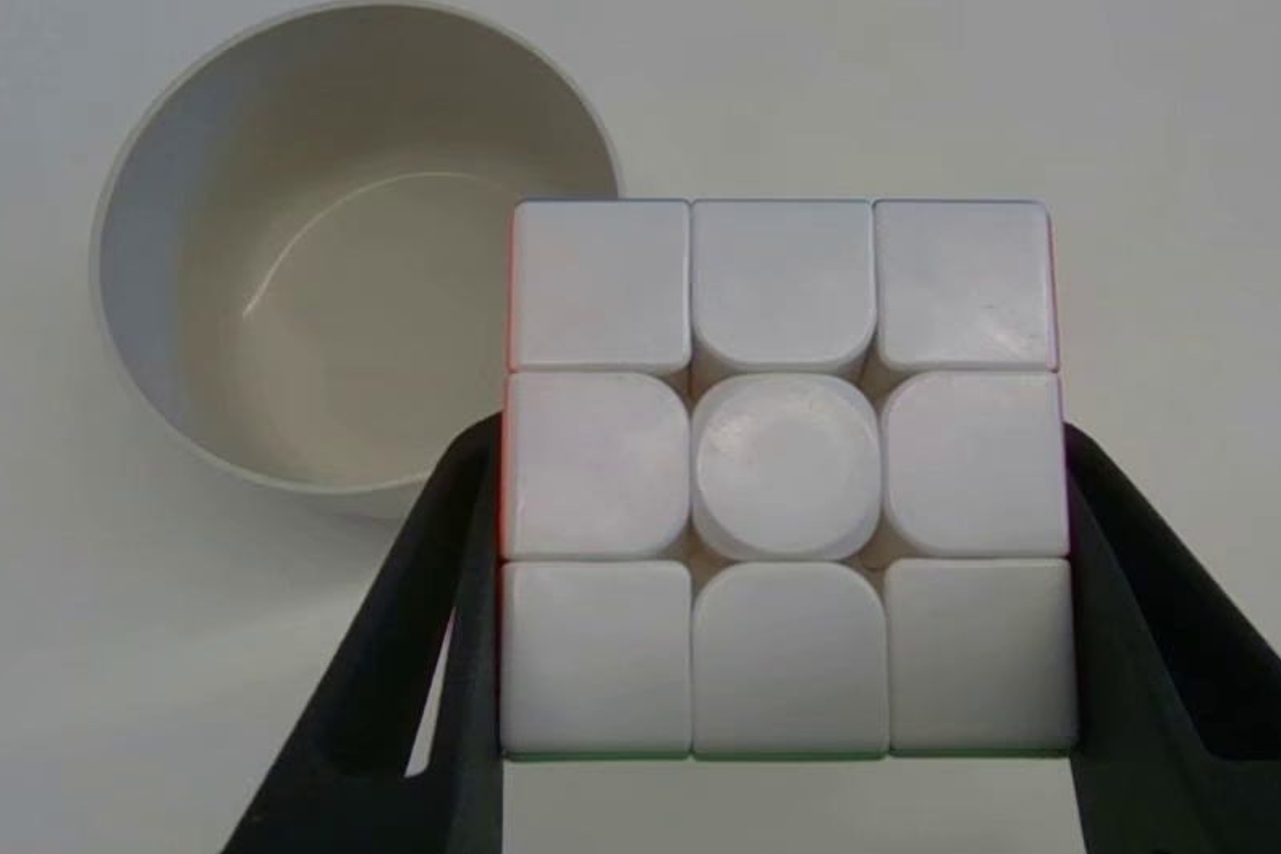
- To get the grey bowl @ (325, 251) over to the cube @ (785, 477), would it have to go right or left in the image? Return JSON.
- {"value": "right"}
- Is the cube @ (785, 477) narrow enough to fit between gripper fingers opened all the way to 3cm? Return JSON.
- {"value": true}
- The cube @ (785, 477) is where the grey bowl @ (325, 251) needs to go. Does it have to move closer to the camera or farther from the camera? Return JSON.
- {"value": "closer"}
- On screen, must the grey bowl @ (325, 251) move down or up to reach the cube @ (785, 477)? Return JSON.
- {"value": "down"}
